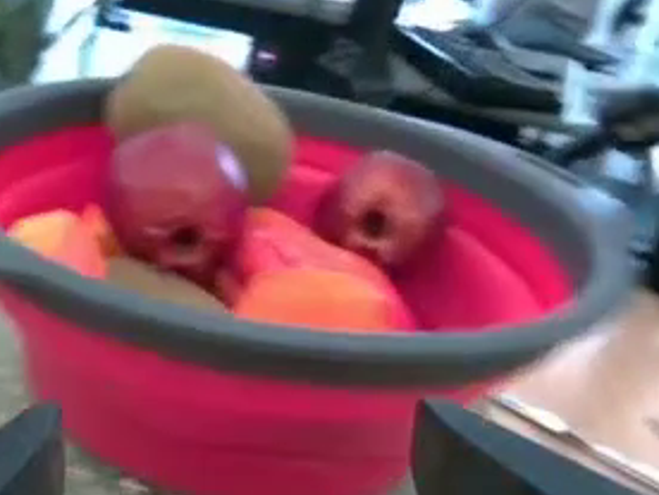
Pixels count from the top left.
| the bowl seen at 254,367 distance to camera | 15.6 cm |
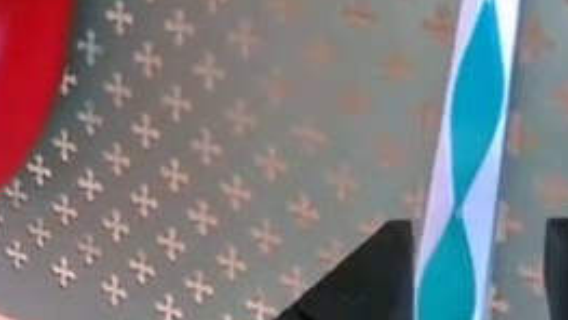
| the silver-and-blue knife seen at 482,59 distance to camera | 11.1 cm |
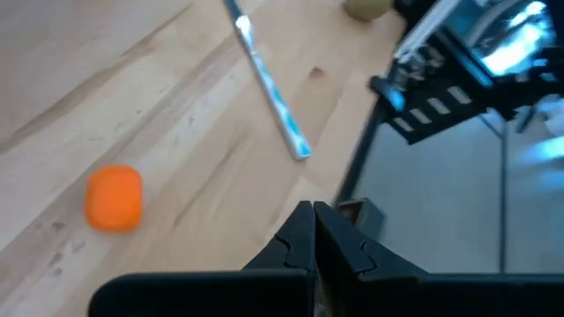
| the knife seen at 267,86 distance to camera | 29.2 cm |
